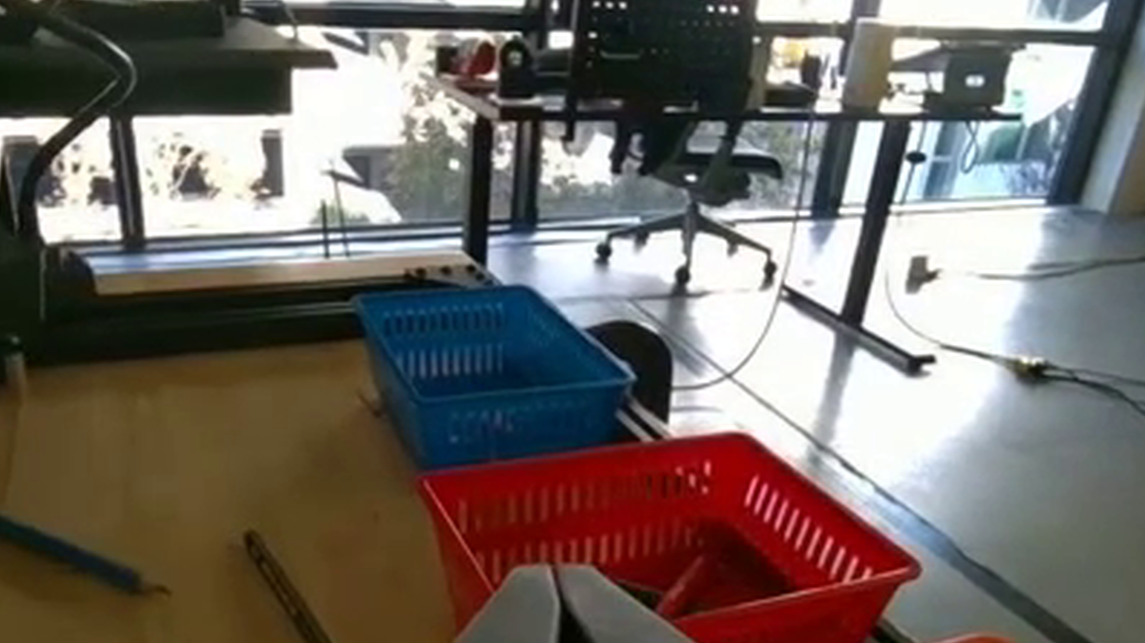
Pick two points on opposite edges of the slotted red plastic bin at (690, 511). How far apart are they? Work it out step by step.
Actual size ≈ 17.2 cm
Opposite edges: (426, 495), (898, 587)
Size in pixels = √((898 - 426)² + (587 - 495)²) = 481 px
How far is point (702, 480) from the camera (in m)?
0.41
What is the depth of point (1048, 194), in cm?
449.9
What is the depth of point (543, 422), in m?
0.46
